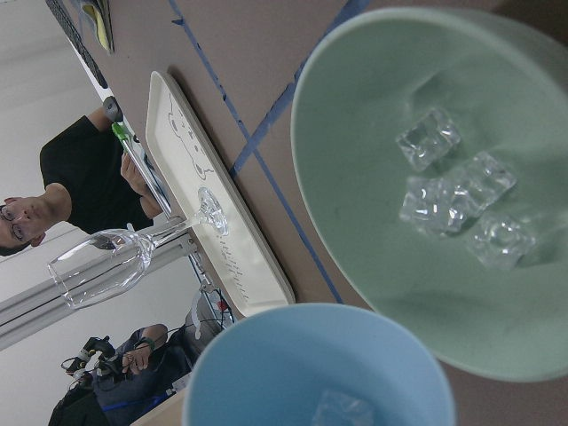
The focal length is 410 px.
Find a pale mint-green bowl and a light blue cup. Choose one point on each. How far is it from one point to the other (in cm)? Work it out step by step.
Pale mint-green bowl: at (393, 64), depth ≈ 16.4 cm
Light blue cup: at (367, 366), depth ≈ 18.0 cm
Offset in the image plane ≈ 12.6 cm
Depth offset = 18.0 - 16.4 = 1.6 cm
Straight-line distance = √(offset in the image plane² + depth offset²) = √(12.6² + 1.6²) = 12.7 cm
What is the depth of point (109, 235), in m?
0.47
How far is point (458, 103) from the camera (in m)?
0.17
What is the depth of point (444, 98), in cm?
17.4
